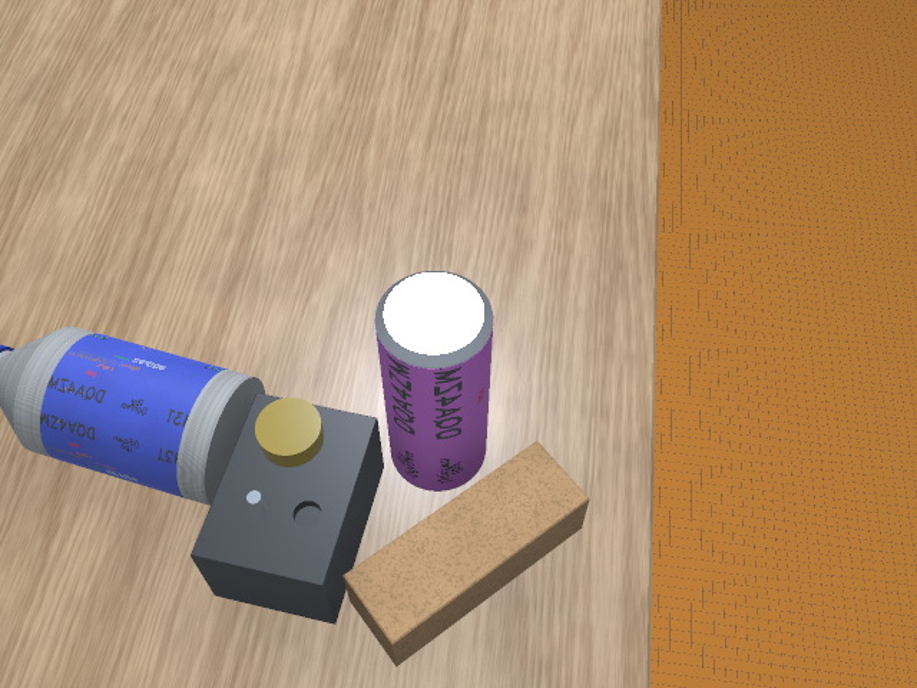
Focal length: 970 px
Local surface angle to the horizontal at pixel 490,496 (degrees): 0 degrees
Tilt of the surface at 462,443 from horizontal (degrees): 90 degrees
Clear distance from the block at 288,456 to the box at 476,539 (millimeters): 4 millimetres
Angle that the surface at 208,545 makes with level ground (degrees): 0 degrees
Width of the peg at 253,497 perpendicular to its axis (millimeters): 7 millimetres
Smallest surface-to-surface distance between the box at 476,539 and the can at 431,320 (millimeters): 15 millimetres
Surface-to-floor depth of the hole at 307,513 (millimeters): 6 millimetres
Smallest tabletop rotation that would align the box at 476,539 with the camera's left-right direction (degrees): 37 degrees
